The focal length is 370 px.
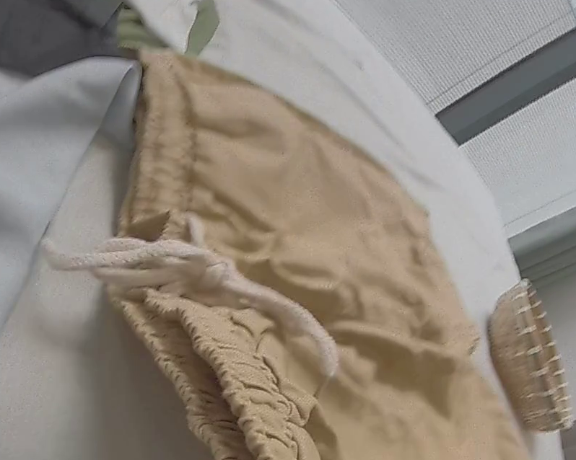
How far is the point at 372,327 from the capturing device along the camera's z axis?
26.0cm

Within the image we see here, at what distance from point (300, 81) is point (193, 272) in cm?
37.2

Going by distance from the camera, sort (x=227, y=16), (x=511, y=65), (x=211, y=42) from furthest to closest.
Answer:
(x=511, y=65), (x=227, y=16), (x=211, y=42)

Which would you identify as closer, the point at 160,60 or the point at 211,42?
the point at 160,60

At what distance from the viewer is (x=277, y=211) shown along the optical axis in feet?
0.785

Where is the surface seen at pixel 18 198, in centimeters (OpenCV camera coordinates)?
(-11.1, -1.9, 13.7)

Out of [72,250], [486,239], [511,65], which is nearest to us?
[72,250]

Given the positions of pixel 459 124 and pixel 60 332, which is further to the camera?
pixel 459 124

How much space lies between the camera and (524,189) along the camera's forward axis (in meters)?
1.593

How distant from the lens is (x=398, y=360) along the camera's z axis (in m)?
0.275

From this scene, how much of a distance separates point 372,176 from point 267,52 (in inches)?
7.43

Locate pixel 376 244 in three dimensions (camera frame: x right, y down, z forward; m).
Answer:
(0.080, 0.011, 0.336)

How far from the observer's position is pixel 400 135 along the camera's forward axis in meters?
0.667

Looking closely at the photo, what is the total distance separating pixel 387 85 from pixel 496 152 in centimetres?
89.5

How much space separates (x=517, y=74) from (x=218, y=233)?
5.033 ft

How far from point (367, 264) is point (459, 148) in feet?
4.464

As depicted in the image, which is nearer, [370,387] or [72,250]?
[72,250]

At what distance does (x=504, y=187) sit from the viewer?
63.05 inches

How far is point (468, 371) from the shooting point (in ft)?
1.132

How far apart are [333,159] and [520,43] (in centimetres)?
139.0

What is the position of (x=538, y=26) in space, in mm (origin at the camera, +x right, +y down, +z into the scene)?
(893, -785, 1187)

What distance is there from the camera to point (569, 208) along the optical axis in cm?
162.6

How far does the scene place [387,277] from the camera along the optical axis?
0.294 metres
